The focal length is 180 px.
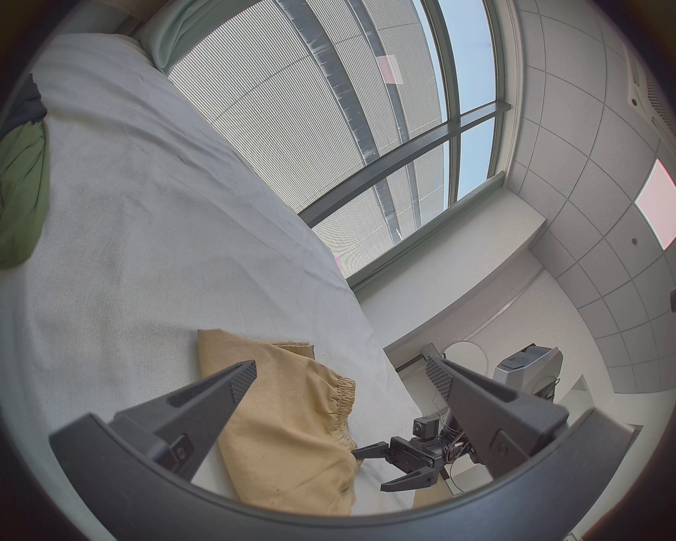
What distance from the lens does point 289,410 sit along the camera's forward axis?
169 mm

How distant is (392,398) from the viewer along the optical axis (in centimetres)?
58.9

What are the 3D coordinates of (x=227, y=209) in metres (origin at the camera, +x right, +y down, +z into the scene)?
(-0.259, -0.144, 0.379)

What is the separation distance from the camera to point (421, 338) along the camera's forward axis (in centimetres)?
228.0

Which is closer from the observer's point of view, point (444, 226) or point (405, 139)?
point (405, 139)

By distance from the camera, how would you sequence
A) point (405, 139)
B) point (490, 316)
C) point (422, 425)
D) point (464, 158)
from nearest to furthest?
1. point (422, 425)
2. point (405, 139)
3. point (464, 158)
4. point (490, 316)

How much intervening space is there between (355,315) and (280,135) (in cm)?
111.7

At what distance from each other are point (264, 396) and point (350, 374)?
331 millimetres

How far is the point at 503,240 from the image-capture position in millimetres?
1676

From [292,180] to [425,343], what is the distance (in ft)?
8.08

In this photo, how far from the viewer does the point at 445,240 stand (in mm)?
1936

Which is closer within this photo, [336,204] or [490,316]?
[336,204]

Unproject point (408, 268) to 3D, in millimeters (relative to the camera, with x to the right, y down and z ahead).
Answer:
(805, -24, 2010)

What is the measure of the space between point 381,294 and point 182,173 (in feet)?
6.58

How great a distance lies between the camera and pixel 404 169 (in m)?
1.41

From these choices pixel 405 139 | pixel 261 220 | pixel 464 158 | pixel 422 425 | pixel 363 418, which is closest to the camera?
pixel 422 425

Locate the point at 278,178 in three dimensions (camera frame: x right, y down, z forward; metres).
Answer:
(-0.396, -0.620, 1.107)

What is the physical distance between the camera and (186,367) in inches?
5.14

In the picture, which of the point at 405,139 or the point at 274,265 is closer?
the point at 274,265

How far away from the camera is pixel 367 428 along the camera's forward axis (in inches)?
12.75

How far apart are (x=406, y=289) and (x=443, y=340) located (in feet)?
3.37

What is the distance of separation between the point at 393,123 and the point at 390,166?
347 mm

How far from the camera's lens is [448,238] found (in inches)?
75.94
